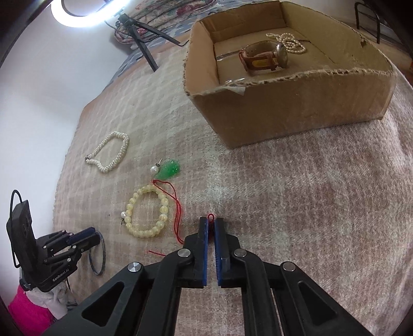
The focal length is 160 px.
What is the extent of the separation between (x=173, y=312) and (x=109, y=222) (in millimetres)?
186

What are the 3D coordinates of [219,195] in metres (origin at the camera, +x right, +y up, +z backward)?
(0.010, -0.013, -0.125)

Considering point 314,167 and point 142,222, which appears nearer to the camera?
point 314,167

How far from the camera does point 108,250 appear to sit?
16.7cm

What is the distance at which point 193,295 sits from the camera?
106mm

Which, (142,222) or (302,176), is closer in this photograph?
(302,176)

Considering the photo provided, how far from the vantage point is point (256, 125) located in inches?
4.00

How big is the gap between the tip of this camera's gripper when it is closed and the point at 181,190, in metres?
0.04

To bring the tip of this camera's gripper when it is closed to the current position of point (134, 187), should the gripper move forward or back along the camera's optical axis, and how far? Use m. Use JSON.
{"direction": "forward", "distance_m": 0.045}

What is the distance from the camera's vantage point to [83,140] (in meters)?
0.37

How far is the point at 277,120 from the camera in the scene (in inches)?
3.74

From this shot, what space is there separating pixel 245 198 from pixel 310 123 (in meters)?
0.08

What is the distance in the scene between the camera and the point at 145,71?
322 millimetres

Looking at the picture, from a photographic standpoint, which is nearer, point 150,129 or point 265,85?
point 265,85

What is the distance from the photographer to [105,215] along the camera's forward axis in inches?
7.44

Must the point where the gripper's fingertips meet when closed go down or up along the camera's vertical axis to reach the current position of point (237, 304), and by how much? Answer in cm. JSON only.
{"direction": "down", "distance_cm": 5.6}

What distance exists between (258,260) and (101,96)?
0.72m

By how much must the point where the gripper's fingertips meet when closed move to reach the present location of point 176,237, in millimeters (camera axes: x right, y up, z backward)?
(-28, -13, -1)

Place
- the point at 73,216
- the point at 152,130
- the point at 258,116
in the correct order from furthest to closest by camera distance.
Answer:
the point at 73,216, the point at 152,130, the point at 258,116

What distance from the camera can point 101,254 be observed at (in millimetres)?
173

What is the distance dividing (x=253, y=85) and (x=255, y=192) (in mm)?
74

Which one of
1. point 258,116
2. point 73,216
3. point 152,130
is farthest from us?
point 73,216

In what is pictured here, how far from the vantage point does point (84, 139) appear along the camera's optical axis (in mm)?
367

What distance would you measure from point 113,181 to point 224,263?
0.20 metres

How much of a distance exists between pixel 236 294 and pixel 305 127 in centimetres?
13.6

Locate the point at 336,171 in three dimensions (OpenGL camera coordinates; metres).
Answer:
(0.095, 0.006, -0.090)

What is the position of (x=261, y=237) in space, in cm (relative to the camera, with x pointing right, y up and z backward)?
(3.7, -4.0, -10.1)
